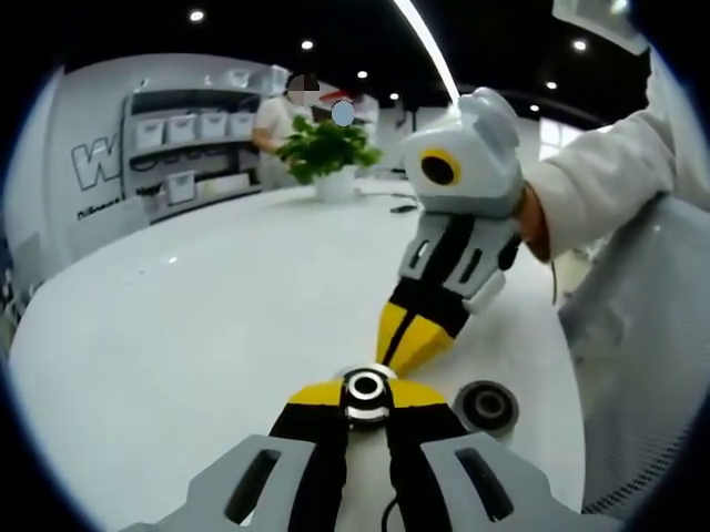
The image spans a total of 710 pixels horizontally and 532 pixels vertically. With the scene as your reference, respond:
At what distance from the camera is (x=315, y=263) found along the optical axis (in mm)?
320

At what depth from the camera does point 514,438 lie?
94 mm

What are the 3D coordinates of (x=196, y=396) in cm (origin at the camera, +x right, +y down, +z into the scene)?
(-11.6, 8.8, 11.8)

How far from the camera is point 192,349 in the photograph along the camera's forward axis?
0.16 meters

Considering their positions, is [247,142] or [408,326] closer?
[408,326]

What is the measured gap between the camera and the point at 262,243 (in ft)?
1.31

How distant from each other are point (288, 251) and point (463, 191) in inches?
11.52

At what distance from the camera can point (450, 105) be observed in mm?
3834

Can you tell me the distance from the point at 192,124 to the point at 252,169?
3.891 ft

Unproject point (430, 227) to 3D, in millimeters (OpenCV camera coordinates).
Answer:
(54, -34, 175)

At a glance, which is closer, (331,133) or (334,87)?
(331,133)

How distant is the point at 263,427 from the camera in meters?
0.11

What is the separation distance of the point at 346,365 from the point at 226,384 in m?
0.09

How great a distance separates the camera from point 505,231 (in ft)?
0.42

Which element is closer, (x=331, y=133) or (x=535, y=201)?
(x=535, y=201)

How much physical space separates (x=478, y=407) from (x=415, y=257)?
0.11 meters

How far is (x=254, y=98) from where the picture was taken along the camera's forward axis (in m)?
1.83

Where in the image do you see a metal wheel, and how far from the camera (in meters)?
[365, 390], 0.122 meters
